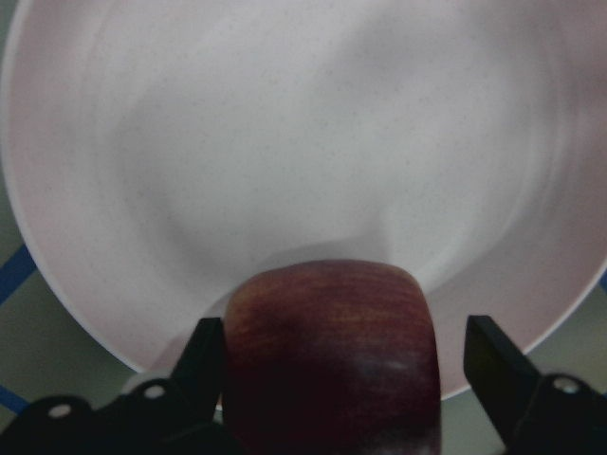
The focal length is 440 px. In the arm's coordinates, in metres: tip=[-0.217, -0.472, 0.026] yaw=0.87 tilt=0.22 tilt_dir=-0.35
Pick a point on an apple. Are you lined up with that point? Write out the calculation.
Apple: pixel (332, 365)
Going straight down, the gripper lands at: (343, 333)
Offset right in the picture ≈ -0.008 m
Offset up in the picture ≈ 0.018 m (measured in the arm's xy plane; from this camera angle, the point appears below the landing spot)
Picture right, in the arm's axes = (cos(yaw), sin(yaw)) = (cos(0.87), sin(0.87)) = (0.645, 0.764)
Picture up, in the arm's axes = (-sin(yaw), cos(yaw)) = (-0.764, 0.645)
Move = offset right × picture right + offset up × picture up = -0.008 × (0.645, 0.764) + 0.018 × (-0.764, 0.645) = (-0.019, 0.005) m
Target = tip + move = (-0.217, -0.472) + (-0.019, 0.005) = (-0.236, -0.467) m
Distance to move = √((-0.019)² + 0.005²) = 0.01965 m
Lined up (within 0.02 m)? 0.01965 < 0.02, so yes
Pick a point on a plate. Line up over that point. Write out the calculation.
Plate: pixel (196, 146)
Going straight down, the gripper lands at: (343, 333)
Offset right in the picture ≈ -0.049 m
Offset up in the picture ≈ 0.064 m
Picture right, in the arm's axes = (cos(yaw), sin(yaw)) = (cos(0.87), sin(0.87)) = (0.645, 0.764)
Picture up, in the arm's axes = (-sin(yaw), cos(yaw)) = (-0.764, 0.645)
Move = offset right × picture right + offset up × picture up = -0.049 × (0.645, 0.764) + 0.064 × (-0.764, 0.645) = (-0.081, 0.004) m
Target = tip + move = (-0.217, -0.472) + (-0.081, 0.004) = (-0.298, -0.468) m
Distance to move = √((-0.081)² + 0.004²) = 0.081 m
Lined up to begin with (within 0.02 m)? 0.081 ≥ 0.02, so no
